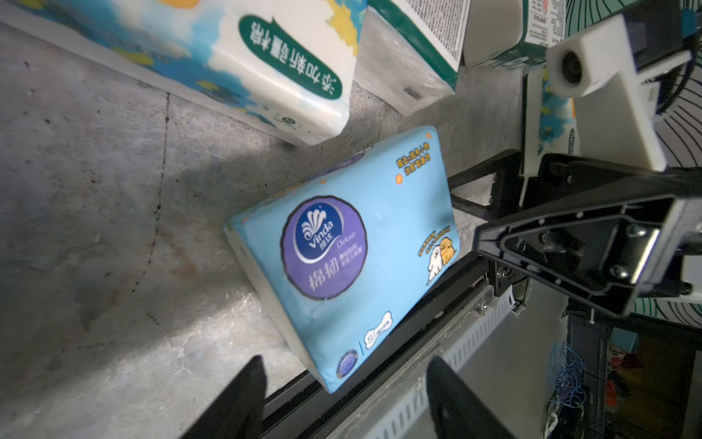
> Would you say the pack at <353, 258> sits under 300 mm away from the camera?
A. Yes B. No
A
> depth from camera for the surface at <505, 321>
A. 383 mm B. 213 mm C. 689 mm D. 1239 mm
A
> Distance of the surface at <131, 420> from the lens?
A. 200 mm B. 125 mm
B
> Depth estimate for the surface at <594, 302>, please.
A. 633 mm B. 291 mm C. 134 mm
C
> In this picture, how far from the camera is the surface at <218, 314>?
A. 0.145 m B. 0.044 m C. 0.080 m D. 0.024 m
A
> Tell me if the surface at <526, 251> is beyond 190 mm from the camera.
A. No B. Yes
A
